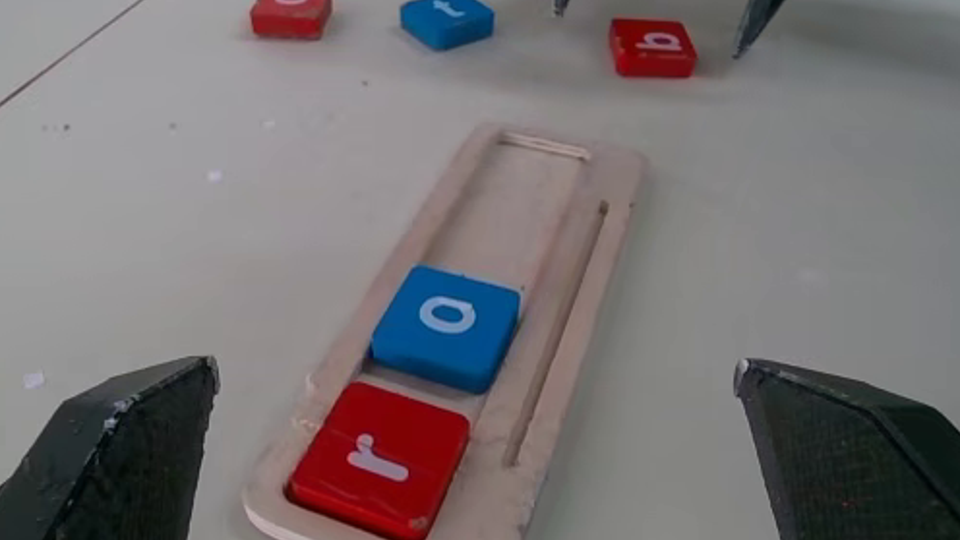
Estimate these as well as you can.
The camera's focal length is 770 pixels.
Planning a pinch grasp on the blue block at (444, 331): how wide is it?
Answer: 3.2 centimetres.
Please report the distance between the lens and the wooden tray.
Answer: 24.3 centimetres.
What's the distance from my viewpoint to the blue block at (444, 331)?
Answer: 19.6 centimetres.
